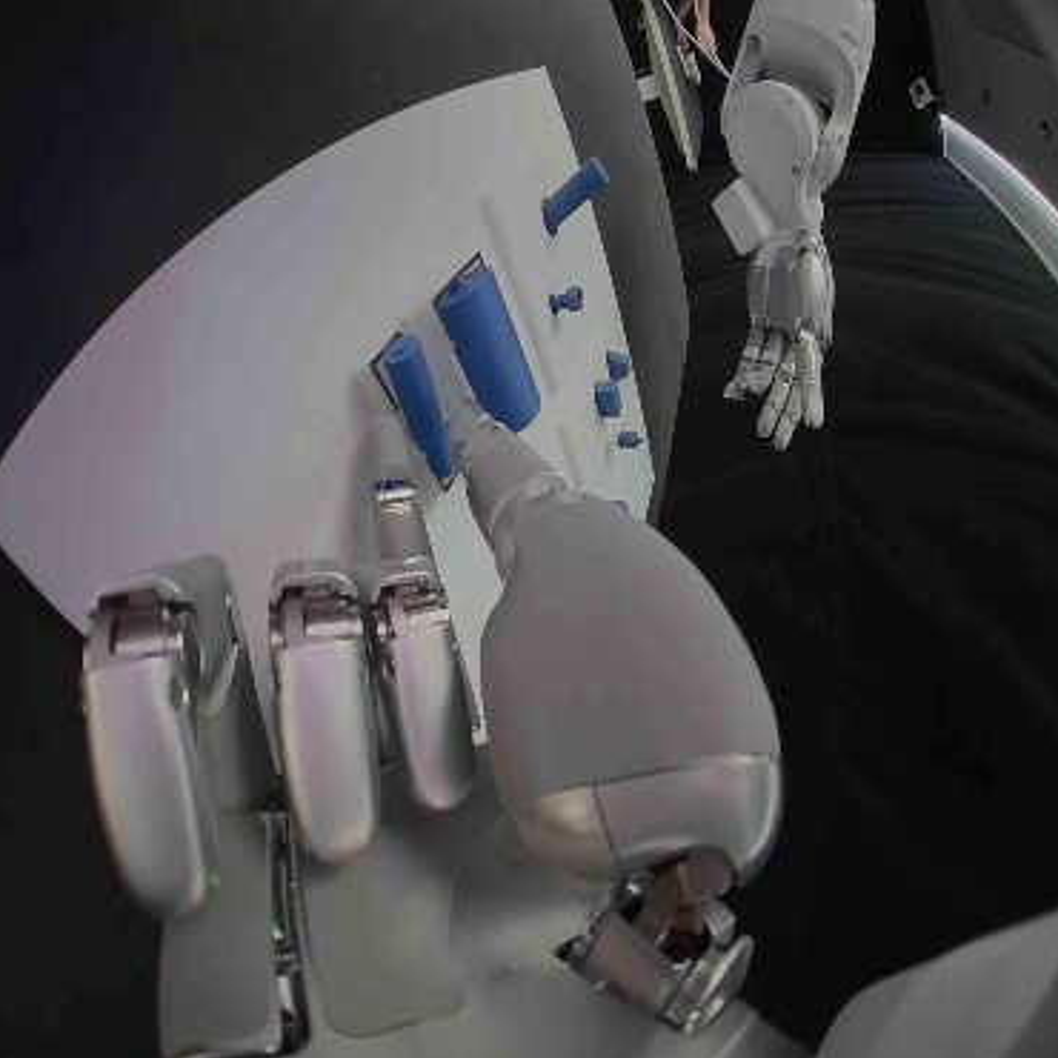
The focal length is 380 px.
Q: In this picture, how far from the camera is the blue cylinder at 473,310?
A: ~146 mm
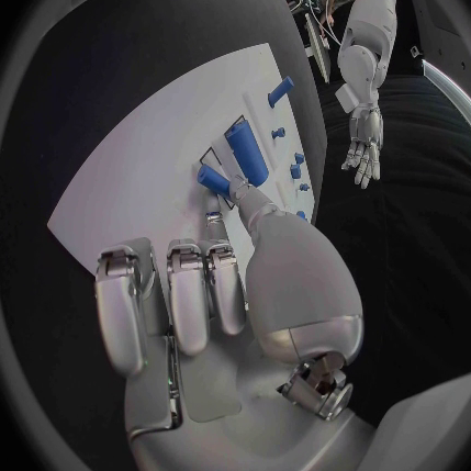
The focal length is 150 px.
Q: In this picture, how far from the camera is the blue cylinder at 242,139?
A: ~141 mm
